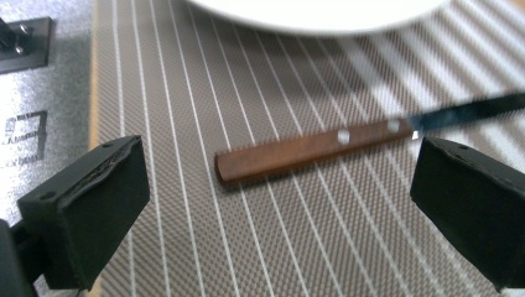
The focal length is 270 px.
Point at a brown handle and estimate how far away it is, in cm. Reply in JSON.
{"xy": [247, 163], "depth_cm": 12.4}
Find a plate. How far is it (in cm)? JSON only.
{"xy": [365, 16], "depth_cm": 14.4}
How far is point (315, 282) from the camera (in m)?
0.11
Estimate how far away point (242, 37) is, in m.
0.18
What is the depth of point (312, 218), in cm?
12.0
